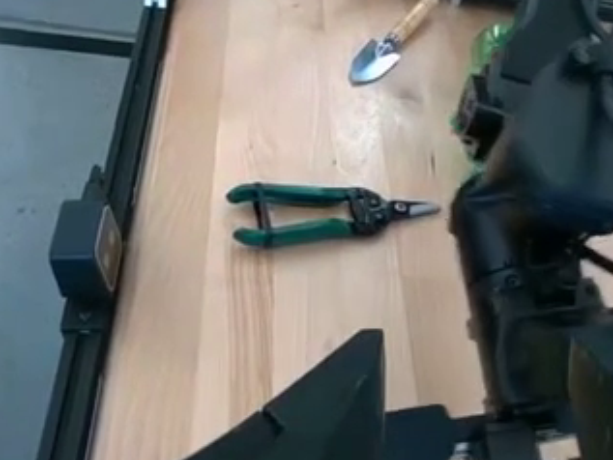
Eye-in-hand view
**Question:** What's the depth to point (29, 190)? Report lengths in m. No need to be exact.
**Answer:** 1.48 m.

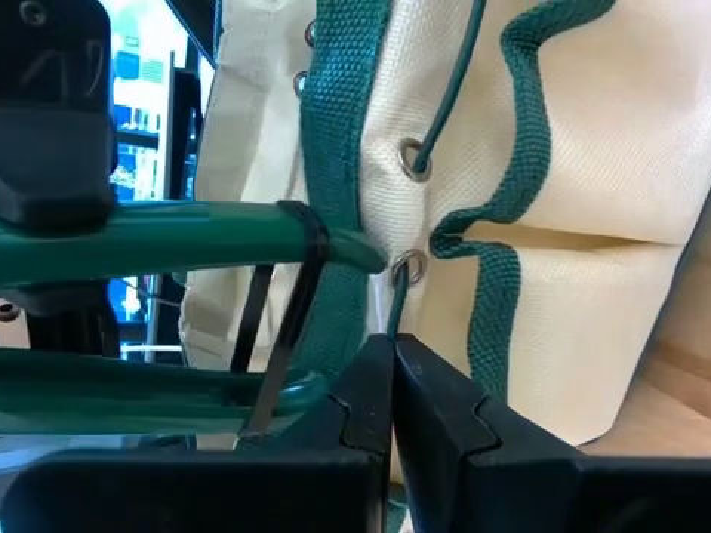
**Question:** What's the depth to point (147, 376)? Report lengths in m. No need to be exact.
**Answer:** 0.10 m.

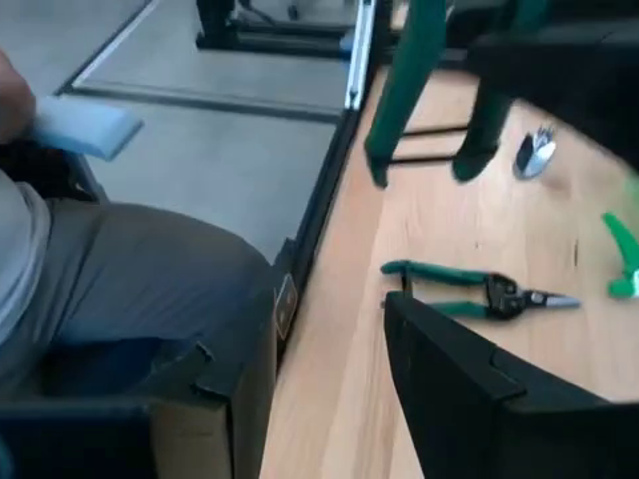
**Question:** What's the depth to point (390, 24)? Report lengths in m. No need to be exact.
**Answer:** 0.59 m.

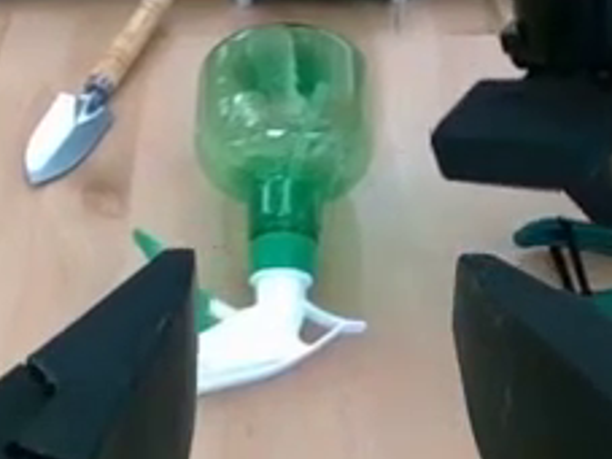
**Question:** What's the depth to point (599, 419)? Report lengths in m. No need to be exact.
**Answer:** 0.07 m.

